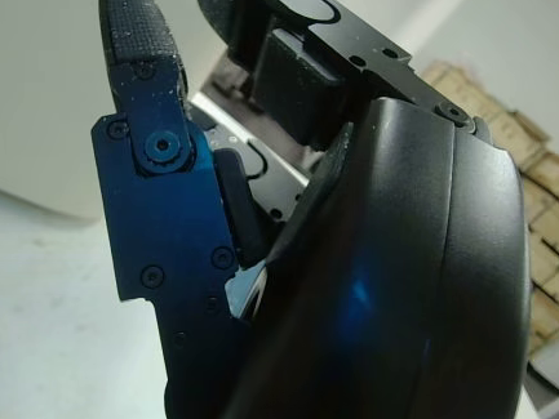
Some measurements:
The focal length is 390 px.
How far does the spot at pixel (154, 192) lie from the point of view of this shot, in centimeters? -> Looks like 7 centimeters.
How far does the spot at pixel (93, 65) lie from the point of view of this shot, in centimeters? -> Looks like 20 centimeters.
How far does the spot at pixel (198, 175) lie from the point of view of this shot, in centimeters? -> Looks like 7 centimeters.
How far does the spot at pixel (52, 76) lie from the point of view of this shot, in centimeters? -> Looks like 20 centimeters.
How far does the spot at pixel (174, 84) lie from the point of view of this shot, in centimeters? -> Looks like 7 centimeters.
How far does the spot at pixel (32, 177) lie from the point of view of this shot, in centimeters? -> Looks like 23 centimeters.
